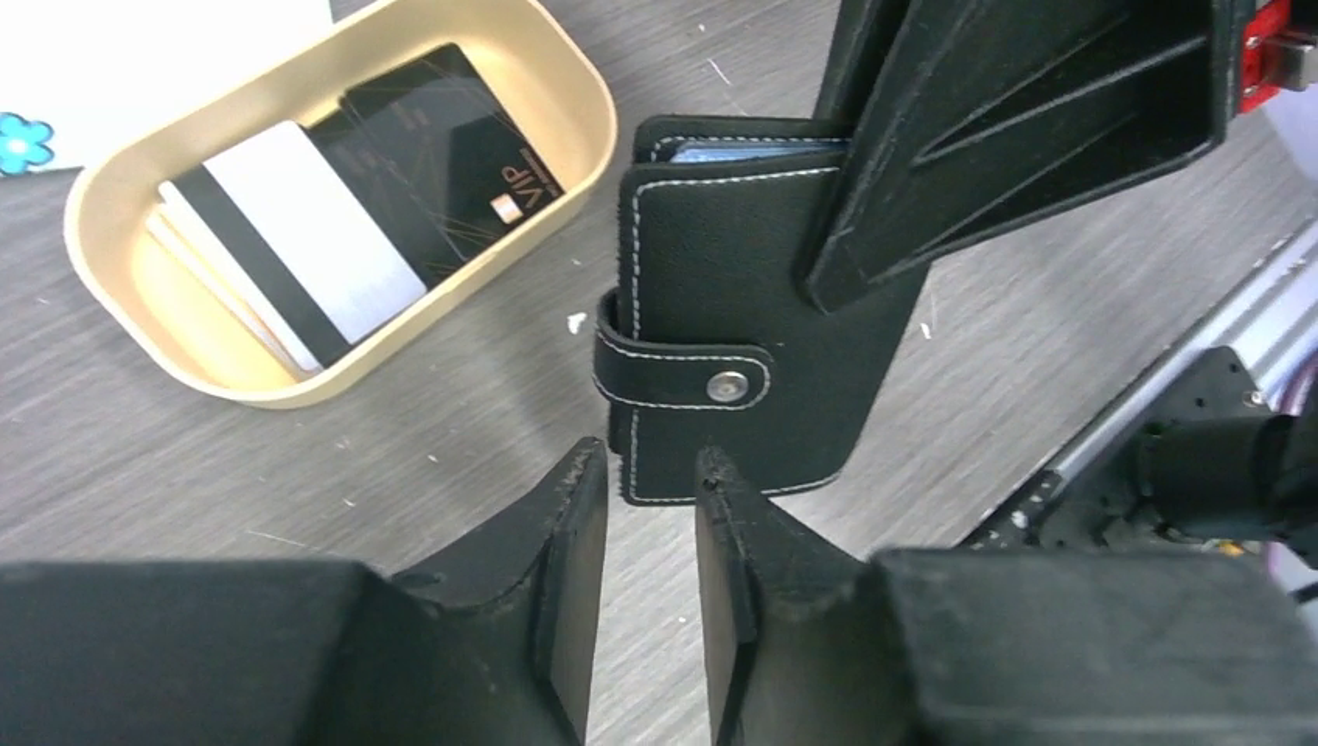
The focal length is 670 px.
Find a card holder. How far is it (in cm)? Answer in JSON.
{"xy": [739, 372], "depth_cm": 15.7}
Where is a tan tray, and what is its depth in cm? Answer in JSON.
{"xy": [536, 70], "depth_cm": 29.4}
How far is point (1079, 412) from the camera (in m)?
0.373
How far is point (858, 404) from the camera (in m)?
0.180
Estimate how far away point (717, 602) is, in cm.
10.1
